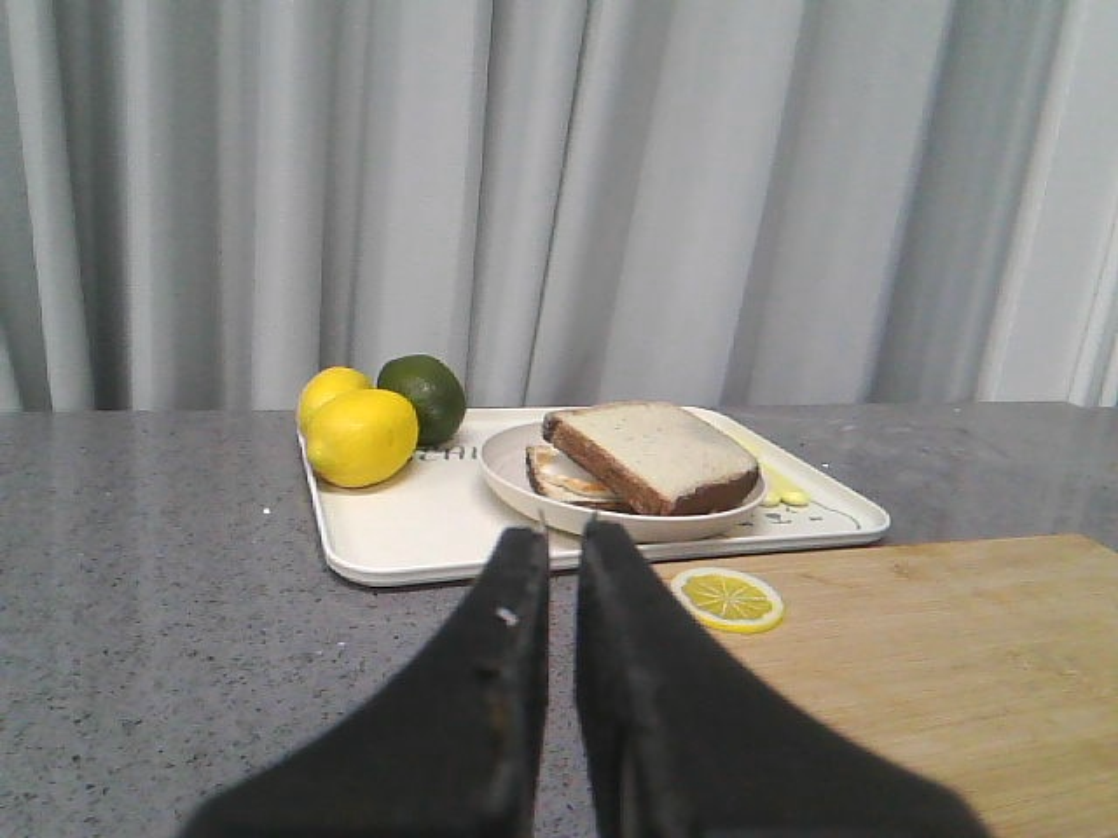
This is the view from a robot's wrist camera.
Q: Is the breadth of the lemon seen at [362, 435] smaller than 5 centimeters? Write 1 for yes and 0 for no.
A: 0
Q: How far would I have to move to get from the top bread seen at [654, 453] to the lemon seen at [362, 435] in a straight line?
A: 19 centimeters
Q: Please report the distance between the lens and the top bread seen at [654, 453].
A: 54 centimeters
